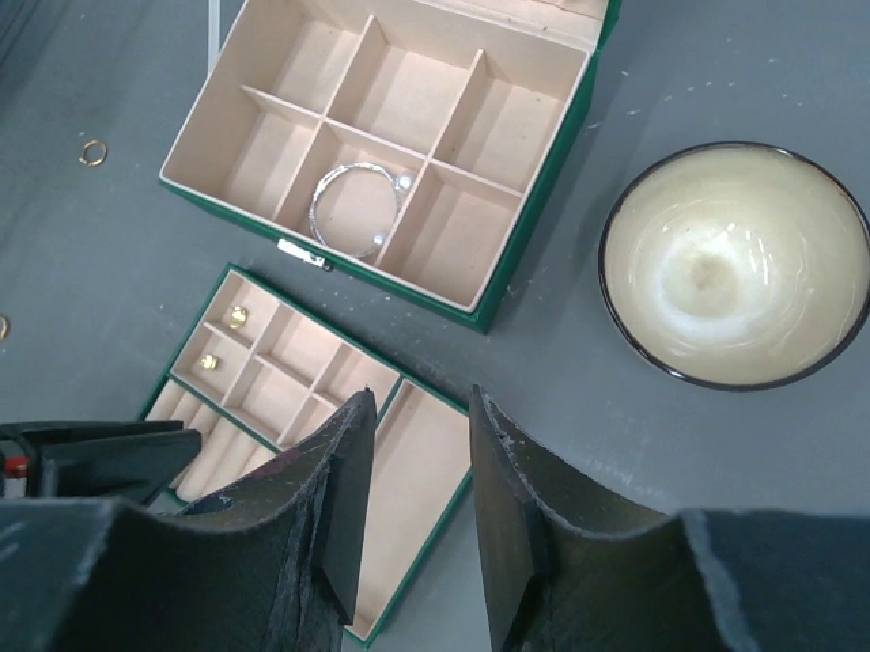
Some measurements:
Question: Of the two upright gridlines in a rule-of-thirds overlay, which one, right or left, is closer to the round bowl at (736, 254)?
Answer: Right

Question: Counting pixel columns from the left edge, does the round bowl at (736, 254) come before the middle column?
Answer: No

